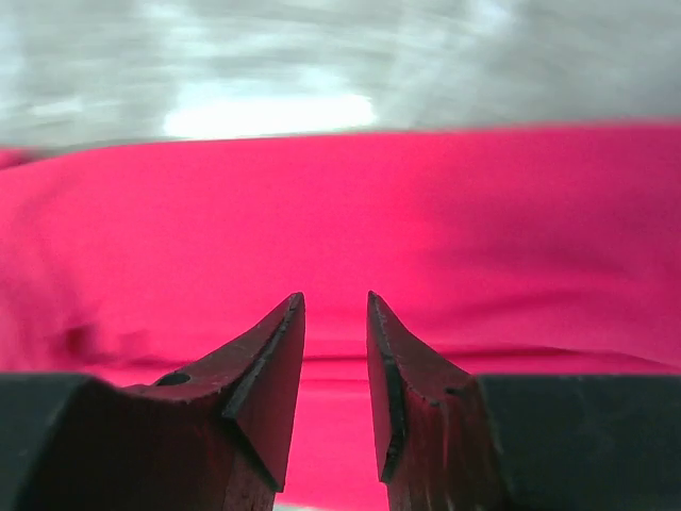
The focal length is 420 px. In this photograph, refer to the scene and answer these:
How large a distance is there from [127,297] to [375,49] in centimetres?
19.6

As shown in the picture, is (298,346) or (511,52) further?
(511,52)

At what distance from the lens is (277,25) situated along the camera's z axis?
0.192 m

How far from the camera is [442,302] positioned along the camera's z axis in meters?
0.207

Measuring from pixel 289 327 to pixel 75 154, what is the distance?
19.3cm

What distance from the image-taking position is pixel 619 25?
16.3 centimetres

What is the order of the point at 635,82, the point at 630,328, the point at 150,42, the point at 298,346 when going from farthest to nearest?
the point at 150,42
the point at 630,328
the point at 635,82
the point at 298,346

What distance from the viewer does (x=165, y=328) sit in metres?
0.249

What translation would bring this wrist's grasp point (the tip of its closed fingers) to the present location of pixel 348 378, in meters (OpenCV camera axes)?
(0.005, 0.050, 0.079)

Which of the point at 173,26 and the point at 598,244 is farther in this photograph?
the point at 173,26

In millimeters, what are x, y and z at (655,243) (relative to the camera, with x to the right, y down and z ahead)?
(132, -4, 177)

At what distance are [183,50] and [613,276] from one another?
23.0cm

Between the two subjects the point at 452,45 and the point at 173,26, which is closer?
the point at 452,45

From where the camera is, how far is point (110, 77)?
219 mm

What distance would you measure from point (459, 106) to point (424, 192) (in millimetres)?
40

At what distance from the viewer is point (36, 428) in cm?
3.1

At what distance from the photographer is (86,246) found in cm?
24.5

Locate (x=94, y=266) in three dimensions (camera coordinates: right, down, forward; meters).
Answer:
(-0.152, 0.008, 0.247)

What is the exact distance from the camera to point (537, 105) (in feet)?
0.581

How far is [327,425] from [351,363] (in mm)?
47

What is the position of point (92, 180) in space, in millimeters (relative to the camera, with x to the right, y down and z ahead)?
(-145, -41, 234)

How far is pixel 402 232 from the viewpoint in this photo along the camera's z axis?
0.667ft

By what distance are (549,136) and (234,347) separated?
0.155 metres

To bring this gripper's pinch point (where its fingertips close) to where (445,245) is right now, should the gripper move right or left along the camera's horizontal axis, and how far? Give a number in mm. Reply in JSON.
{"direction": "right", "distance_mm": 51}

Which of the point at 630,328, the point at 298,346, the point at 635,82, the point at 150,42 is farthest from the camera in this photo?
the point at 150,42

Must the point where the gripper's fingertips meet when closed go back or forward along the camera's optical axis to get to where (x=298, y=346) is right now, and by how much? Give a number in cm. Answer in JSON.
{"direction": "back", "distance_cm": 2.0}

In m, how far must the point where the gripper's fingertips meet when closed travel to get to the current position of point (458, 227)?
0.080
